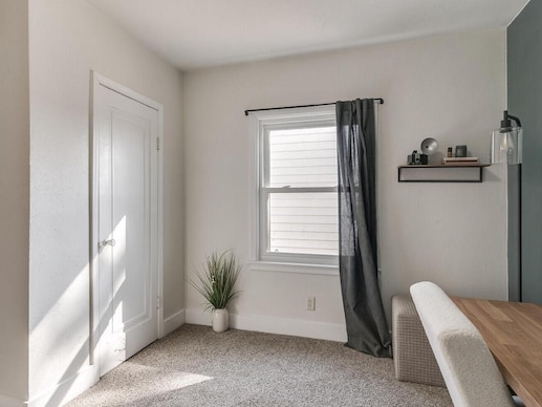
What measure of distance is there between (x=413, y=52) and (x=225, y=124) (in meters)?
1.72

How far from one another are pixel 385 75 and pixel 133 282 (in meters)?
2.66

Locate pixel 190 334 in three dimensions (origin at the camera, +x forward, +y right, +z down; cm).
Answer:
(311, -75, 120)

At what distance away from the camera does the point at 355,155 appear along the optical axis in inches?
111

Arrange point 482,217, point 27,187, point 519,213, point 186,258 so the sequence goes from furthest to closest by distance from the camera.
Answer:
point 186,258, point 482,217, point 519,213, point 27,187

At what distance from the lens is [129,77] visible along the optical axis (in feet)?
8.59

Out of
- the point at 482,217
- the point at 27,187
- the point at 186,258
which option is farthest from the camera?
the point at 186,258

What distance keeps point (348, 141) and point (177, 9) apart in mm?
1595

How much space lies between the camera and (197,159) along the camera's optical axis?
3354 millimetres

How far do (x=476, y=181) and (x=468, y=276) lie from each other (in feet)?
2.42

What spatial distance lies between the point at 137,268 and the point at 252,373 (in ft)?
3.94

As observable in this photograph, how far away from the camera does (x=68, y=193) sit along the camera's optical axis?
205cm

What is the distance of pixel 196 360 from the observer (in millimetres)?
2603

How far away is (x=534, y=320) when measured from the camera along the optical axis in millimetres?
1495

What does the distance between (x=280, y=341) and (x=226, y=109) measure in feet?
7.15

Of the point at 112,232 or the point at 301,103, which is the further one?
the point at 301,103

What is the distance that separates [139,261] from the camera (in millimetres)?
2743

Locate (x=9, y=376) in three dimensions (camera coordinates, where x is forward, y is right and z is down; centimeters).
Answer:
(184, -145, 96)

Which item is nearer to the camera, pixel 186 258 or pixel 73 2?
pixel 73 2

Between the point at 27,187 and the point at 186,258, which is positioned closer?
the point at 27,187

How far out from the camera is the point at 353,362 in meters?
2.61

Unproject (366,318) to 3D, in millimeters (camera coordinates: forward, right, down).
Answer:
(2797, 766, 927)

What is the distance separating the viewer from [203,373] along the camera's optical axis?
7.87ft
